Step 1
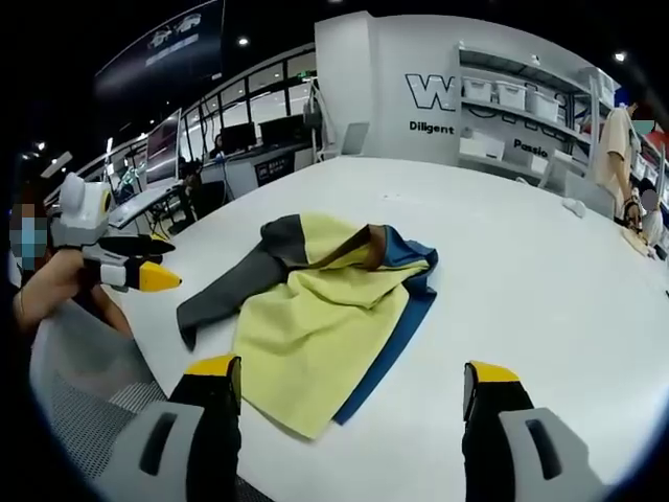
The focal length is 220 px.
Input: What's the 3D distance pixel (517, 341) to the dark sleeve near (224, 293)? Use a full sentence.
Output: The distance from pixel (517, 341) to the dark sleeve near (224, 293) is 373 mm.
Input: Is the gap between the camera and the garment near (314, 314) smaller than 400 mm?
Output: yep
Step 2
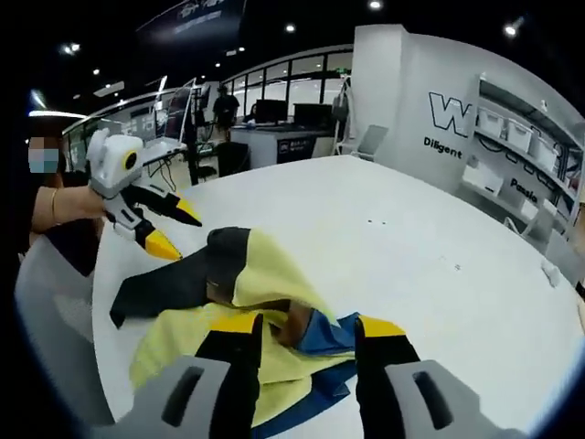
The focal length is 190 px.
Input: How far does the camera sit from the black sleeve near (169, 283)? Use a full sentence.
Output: The black sleeve near (169, 283) appears at a camera distance of 226 mm.
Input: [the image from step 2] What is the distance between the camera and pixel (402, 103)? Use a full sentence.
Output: As far as I can tell, pixel (402, 103) is 1811 mm from the camera.
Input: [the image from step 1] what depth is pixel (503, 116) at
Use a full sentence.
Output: Pixel (503, 116) is at a depth of 1586 mm.
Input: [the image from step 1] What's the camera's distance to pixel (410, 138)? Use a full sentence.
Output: Along the camera's viewing axis, pixel (410, 138) is 2256 mm out.
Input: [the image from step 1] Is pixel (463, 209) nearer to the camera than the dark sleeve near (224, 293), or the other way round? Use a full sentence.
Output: In the depth comparison of the dark sleeve near (224, 293) and pixel (463, 209), the closer one is the dark sleeve near (224, 293).
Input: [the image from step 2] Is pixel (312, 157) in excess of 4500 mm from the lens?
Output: nope
